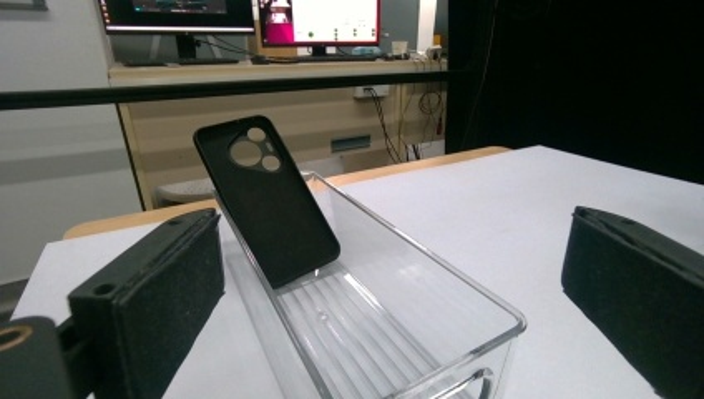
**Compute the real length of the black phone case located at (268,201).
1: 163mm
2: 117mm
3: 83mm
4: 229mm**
1: 163mm

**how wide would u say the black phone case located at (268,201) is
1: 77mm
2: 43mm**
1: 77mm

